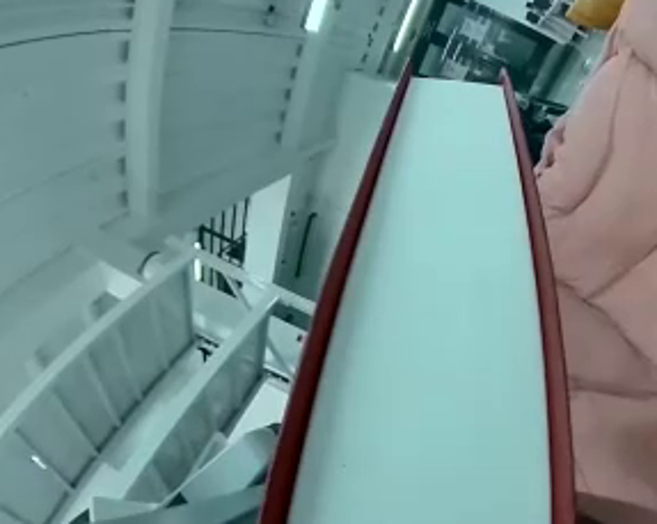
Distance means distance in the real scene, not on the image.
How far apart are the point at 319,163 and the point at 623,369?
198.59 inches

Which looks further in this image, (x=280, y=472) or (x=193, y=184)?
(x=193, y=184)

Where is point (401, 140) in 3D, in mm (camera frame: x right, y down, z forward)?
(26, -46, 127)

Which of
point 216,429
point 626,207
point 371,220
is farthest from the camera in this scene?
point 216,429

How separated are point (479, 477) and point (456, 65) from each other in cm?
594.5

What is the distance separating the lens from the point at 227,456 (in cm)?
16.9

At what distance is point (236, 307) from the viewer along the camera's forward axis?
6.474 feet

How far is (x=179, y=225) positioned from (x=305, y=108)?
2037mm

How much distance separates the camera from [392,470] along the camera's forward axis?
68 millimetres

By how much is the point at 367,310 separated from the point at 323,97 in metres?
4.873

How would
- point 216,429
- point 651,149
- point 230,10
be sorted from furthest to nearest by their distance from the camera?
point 230,10 > point 216,429 > point 651,149

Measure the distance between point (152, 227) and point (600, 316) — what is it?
2.793m

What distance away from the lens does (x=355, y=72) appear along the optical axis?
4.680m

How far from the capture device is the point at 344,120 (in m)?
4.818

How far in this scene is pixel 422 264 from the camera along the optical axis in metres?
0.098

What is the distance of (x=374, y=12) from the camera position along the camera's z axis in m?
4.447

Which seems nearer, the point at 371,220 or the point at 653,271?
the point at 371,220

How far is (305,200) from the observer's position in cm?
531.4

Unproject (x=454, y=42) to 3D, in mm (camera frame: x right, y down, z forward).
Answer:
(1722, -3415, 4673)

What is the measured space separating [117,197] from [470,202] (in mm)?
2736

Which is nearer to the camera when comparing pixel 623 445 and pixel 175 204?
pixel 623 445

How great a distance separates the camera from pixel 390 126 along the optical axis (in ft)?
0.434

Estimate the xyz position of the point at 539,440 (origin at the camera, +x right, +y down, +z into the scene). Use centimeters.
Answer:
(4.8, 4.2, 6.4)
